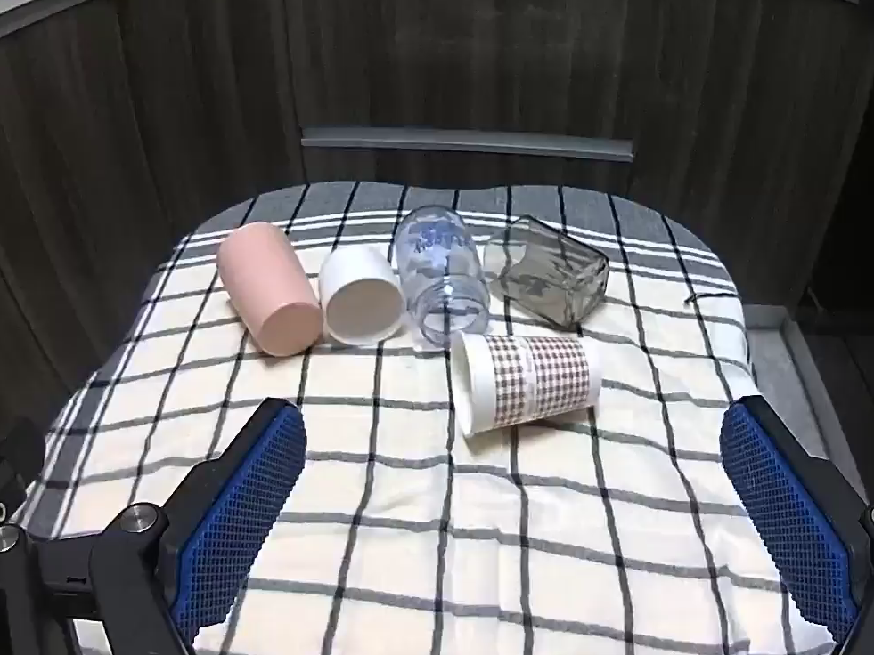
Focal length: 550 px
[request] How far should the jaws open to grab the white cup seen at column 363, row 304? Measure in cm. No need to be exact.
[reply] 6 centimetres
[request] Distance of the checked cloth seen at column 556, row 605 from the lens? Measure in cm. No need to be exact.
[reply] 27 centimetres
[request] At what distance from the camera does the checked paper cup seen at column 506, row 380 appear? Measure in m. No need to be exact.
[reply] 0.34 metres
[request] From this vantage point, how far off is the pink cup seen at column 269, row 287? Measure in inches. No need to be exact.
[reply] 16 inches
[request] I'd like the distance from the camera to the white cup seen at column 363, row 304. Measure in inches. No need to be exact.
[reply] 17 inches
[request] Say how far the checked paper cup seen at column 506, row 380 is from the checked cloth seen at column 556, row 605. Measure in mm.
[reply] 145 millimetres
